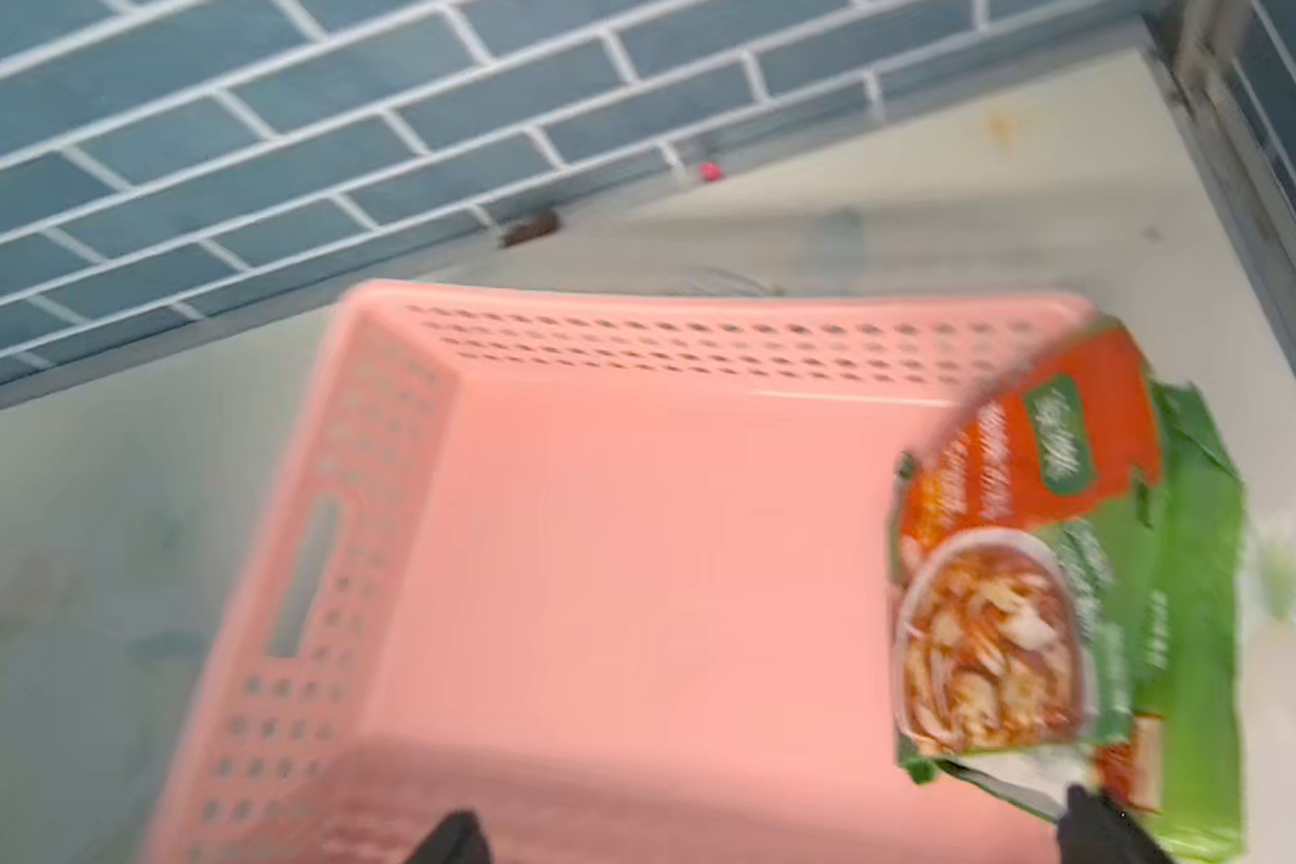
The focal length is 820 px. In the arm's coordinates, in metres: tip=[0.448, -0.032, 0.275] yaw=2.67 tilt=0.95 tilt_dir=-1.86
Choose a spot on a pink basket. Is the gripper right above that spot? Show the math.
Pink basket: pixel (613, 576)
Spot straight below the gripper: (925, 820)
Offset right in the picture: about -0.139 m
Offset up in the picture: about 0.096 m
Picture right, in the arm's axes = (cos(yaw), sin(yaw)) = (cos(2.67), sin(2.67)) = (-0.891, 0.454)
Picture up, in the arm's axes = (-sin(yaw), cos(yaw)) = (-0.454, -0.891)
Move = offset right * picture right + offset up * picture up = -0.139 * (-0.891, 0.454) + 0.096 * (-0.454, -0.891) = (0.080, -0.149) m
Target = tip + move = (0.448, -0.032) + (0.080, -0.149) = (0.528, -0.181) m
Length of the move = sqrt(0.080^2 + (-0.149)^2) = 0.169 m
Lined up (within 0.02 m)? 0.169 >= 0.02, so no
